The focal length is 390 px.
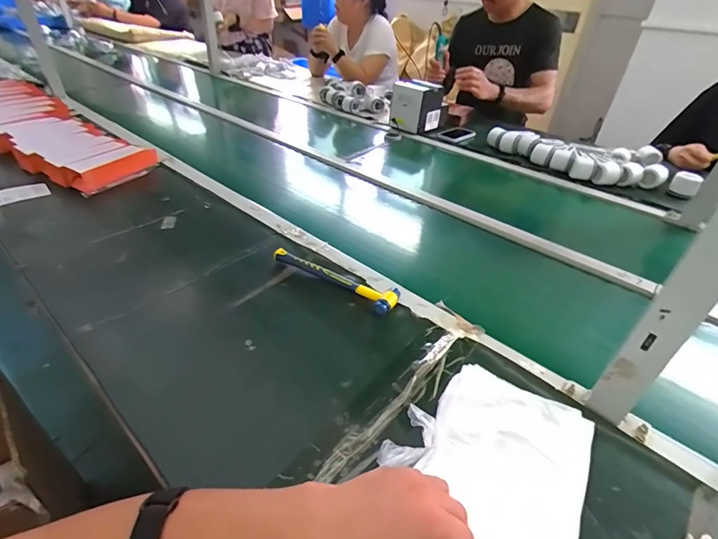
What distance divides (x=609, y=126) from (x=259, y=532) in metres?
2.634

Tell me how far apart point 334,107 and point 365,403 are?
1.313 metres

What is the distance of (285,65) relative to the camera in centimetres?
198.6

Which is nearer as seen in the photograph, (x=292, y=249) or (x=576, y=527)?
(x=576, y=527)

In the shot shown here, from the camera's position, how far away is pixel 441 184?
6.008 ft

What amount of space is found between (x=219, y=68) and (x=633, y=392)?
2193 mm

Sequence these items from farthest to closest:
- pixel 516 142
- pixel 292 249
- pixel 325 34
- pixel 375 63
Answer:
pixel 375 63 → pixel 325 34 → pixel 516 142 → pixel 292 249

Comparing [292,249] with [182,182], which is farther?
[182,182]

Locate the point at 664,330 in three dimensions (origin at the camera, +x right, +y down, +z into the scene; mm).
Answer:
(309, 61, 405)

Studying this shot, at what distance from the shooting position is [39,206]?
85.3cm

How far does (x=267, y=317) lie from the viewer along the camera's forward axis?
0.614 metres

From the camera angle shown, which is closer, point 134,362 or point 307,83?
point 134,362

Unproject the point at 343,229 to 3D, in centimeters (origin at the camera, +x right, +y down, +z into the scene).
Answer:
(-8.9, -22.9, 218.3)

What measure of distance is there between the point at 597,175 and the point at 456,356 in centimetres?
80.6

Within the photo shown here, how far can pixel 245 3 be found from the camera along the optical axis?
7.309ft

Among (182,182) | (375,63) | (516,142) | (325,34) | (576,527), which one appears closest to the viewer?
(576,527)

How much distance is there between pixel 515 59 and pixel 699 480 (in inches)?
58.93

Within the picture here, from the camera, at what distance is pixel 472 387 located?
1.477 ft

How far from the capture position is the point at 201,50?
85.49 inches

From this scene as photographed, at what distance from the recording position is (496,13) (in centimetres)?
144.0

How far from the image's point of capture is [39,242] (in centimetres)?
73.8

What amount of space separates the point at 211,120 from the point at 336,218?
864 mm

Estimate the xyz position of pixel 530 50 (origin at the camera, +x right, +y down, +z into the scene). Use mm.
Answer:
(659, -844, 1495)
